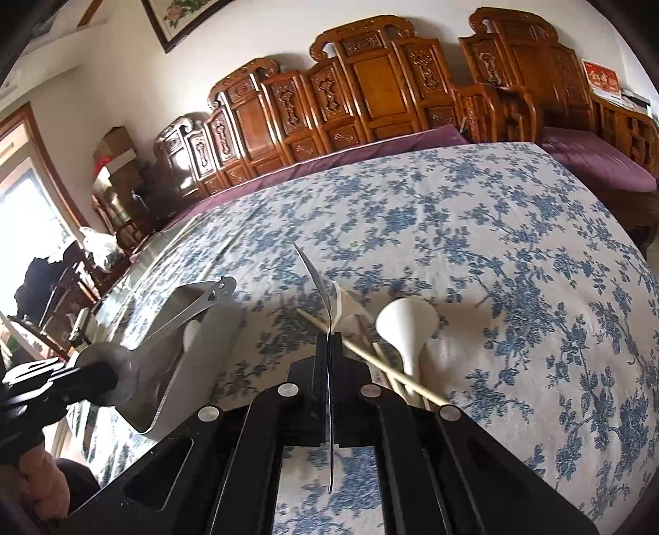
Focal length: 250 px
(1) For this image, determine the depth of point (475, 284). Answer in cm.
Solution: approx. 22.2 centimeters
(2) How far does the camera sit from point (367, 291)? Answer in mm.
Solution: approx. 271 millimeters
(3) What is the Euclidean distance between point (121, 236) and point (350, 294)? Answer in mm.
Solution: approx. 1903 millimeters
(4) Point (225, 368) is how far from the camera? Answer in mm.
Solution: approx. 261 millimeters
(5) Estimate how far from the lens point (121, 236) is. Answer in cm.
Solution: approx. 137.0 centimeters
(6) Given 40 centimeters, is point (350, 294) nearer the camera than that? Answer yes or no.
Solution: yes
